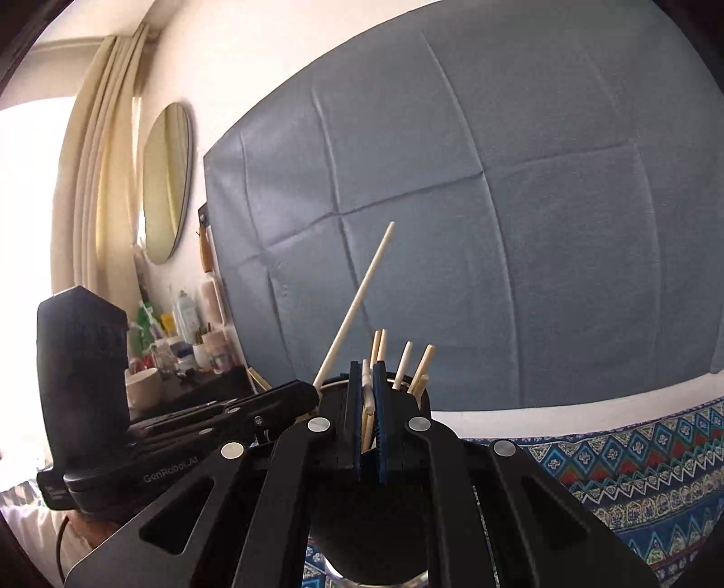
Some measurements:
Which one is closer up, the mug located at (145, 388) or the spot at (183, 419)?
The spot at (183, 419)
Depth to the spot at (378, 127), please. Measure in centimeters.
33 cm
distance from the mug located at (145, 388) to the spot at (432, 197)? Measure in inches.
24 in
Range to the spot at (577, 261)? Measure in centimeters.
24 cm
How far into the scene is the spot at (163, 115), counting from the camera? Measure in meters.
0.64 m
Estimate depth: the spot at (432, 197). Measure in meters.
0.32 m
